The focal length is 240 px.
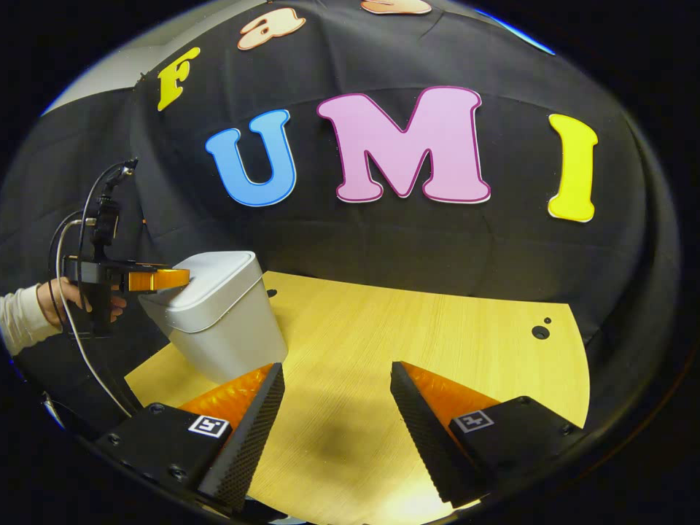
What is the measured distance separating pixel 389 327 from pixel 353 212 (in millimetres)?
352

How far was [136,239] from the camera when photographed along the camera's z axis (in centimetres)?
62.7

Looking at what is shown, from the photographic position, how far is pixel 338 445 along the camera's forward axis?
11.77 inches

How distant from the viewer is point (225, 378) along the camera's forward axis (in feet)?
1.23

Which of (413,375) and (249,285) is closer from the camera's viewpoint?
(413,375)

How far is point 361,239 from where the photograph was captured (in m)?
0.64

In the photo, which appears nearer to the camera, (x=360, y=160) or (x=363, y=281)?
(x=360, y=160)

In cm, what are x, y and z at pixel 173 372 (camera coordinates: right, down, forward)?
(-51.8, 37.6, 46.7)

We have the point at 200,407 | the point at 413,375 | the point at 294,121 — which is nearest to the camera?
the point at 200,407

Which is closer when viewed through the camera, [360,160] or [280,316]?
[360,160]

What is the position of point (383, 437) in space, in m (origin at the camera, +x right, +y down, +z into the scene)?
(0.073, 0.359, 0.308)

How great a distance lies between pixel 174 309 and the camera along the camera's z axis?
0.28 metres

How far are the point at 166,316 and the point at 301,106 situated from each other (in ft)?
1.97

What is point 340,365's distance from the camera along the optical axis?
0.48 meters

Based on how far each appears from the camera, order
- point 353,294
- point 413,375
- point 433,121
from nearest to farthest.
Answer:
1. point 413,375
2. point 433,121
3. point 353,294

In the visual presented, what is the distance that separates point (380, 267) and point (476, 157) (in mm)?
432

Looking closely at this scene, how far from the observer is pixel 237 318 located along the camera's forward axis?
37.5 centimetres

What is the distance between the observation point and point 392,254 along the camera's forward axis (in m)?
0.63

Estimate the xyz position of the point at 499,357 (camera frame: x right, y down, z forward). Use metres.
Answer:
(0.367, 0.250, 0.428)

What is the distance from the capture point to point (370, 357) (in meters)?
0.50

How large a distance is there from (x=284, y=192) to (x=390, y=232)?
31.9 cm

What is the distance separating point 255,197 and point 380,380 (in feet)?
2.18

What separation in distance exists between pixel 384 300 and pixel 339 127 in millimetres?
549
